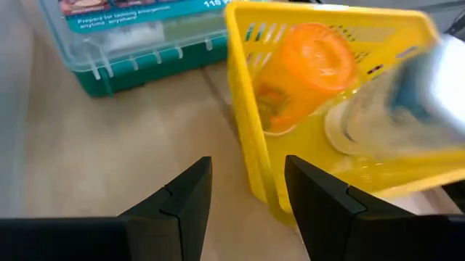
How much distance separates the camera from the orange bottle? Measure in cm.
It's 11.7 cm away.
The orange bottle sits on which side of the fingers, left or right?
Right, judging by the image.
